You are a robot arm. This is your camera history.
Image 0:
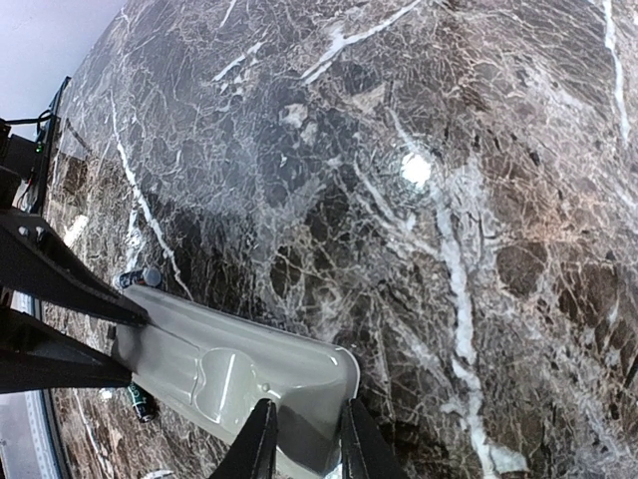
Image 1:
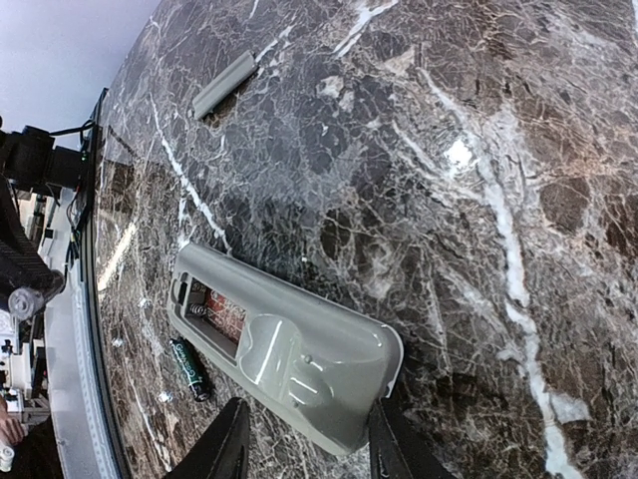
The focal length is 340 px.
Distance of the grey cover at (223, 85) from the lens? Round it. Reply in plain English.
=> Roughly 8 inches from the viewpoint.
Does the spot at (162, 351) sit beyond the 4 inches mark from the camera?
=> yes
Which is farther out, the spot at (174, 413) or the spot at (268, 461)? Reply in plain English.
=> The more distant is the spot at (174, 413).
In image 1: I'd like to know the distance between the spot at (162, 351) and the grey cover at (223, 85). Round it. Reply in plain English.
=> They're about 7 inches apart.
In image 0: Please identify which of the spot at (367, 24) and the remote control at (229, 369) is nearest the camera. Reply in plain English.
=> The remote control at (229, 369) is nearer.
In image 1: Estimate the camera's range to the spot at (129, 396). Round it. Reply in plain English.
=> 10 inches.
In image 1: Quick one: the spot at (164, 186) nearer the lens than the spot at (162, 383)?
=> no
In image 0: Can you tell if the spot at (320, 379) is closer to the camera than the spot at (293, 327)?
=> yes
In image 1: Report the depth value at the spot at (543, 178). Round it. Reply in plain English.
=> It's about 3 inches away.
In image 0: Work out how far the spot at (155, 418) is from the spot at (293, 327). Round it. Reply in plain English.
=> That's roughly 4 inches.
